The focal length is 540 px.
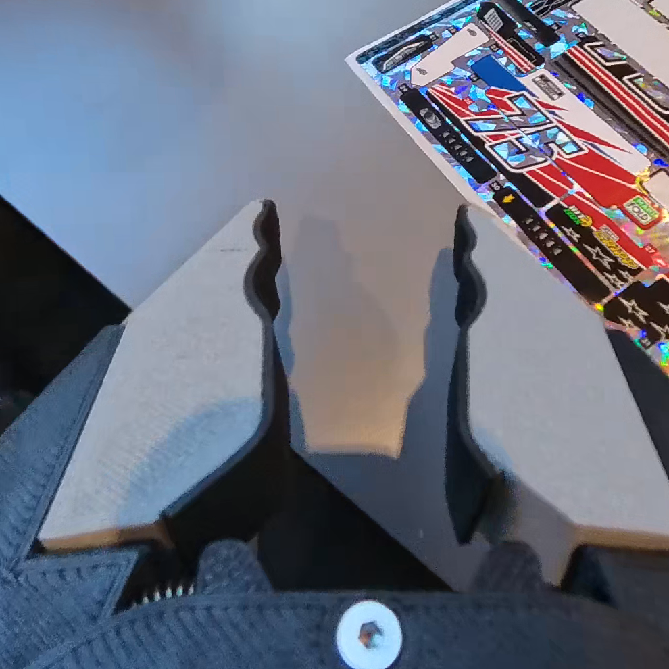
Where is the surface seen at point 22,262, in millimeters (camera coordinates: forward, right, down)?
(296, -163, -42)

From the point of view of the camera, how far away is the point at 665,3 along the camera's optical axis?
0.190 m

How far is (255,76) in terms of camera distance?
20.1cm

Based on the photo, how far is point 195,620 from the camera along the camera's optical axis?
0.183ft

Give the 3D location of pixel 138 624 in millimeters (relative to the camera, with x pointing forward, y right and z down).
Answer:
(56, -18, 26)

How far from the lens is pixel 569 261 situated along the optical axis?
0.167 meters

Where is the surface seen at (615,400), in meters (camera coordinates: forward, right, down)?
(0.079, 0.041, 0.009)

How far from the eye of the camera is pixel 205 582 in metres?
0.062

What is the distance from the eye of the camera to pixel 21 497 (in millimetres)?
71

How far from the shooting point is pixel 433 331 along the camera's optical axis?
0.544 feet

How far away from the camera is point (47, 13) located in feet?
0.727

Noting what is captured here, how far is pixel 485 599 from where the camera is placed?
0.056m
